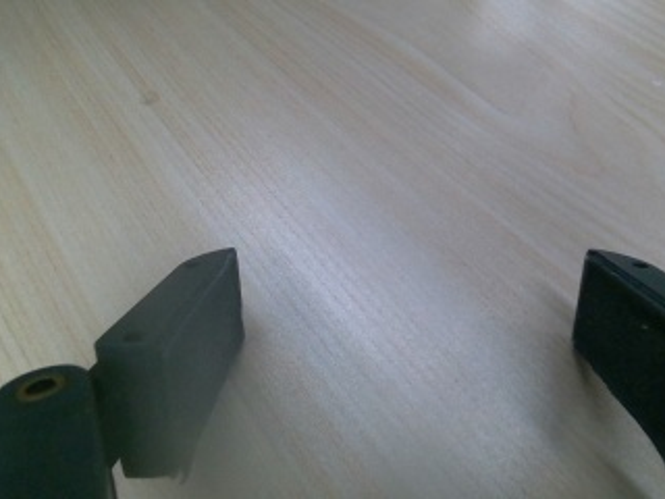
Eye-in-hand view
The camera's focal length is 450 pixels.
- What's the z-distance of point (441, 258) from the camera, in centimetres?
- around 11.3 centimetres
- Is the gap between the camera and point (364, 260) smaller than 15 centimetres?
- yes
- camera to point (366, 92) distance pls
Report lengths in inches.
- around 5.6 inches
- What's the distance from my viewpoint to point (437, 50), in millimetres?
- around 151 millimetres
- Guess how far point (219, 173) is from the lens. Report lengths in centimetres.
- around 13.1 centimetres
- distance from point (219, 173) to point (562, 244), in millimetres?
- around 95 millimetres
